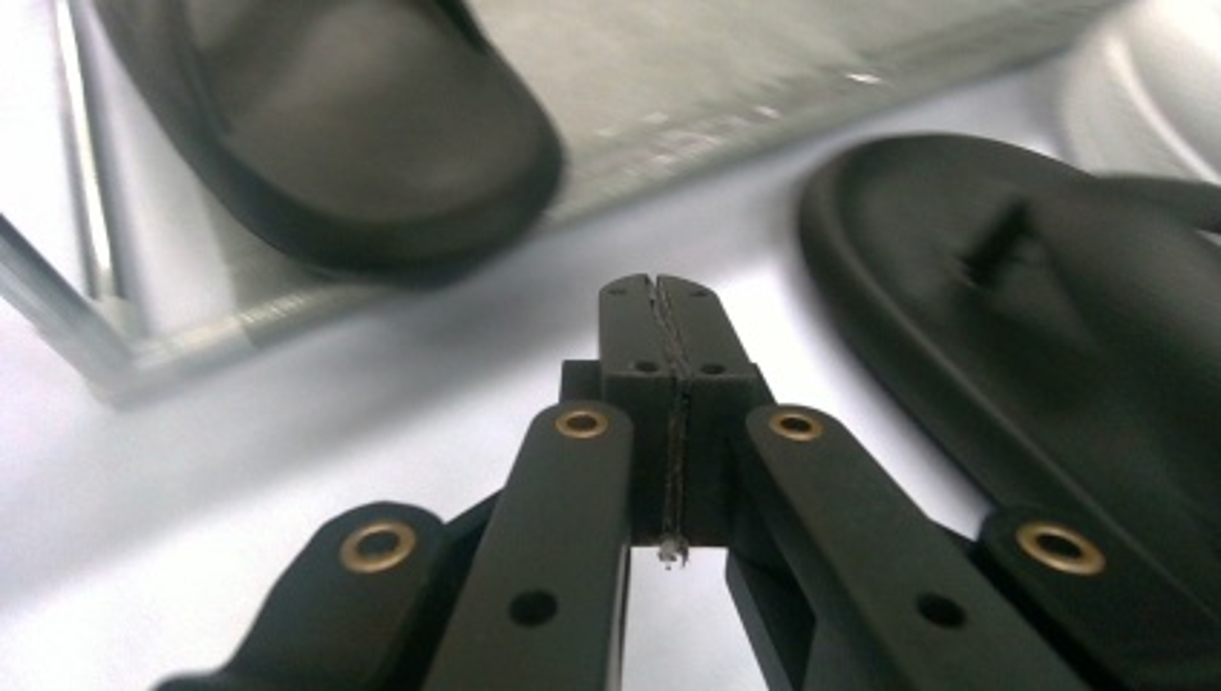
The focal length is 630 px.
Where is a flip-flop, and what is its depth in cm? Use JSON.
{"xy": [352, 122], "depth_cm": 16.7}
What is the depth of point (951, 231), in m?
0.180
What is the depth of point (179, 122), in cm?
16.5
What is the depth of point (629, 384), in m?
0.082
